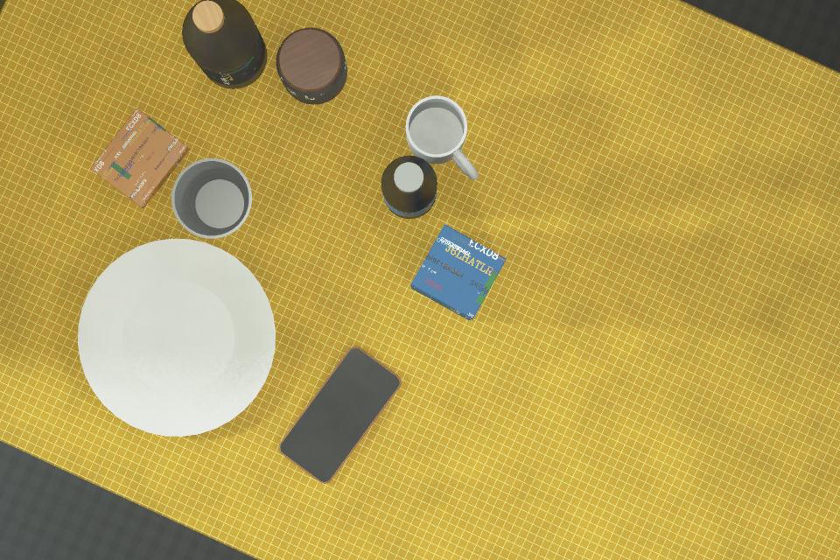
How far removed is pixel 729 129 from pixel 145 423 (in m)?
0.733

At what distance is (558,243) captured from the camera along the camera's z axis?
244.8cm

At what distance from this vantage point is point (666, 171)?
2.450 m

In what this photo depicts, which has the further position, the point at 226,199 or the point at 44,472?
the point at 44,472

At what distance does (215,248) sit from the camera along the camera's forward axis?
7.958ft

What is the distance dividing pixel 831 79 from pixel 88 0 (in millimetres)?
843

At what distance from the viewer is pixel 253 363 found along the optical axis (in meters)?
2.429

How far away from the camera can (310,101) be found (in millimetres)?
2409

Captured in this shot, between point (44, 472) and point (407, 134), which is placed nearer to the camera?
point (407, 134)

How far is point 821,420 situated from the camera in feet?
8.012

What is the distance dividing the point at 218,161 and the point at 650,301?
0.510 m

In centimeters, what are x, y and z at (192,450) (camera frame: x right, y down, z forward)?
(-25.6, 19.1, 244.1)

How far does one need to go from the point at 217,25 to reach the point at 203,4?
25mm

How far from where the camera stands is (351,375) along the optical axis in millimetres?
2435

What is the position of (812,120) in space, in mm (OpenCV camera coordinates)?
(442, -180, 2452)

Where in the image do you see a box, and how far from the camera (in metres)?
[458, 273], 2.263 metres

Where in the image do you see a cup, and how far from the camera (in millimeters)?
(211, 198), 2445 millimeters

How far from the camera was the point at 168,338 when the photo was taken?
244.1cm
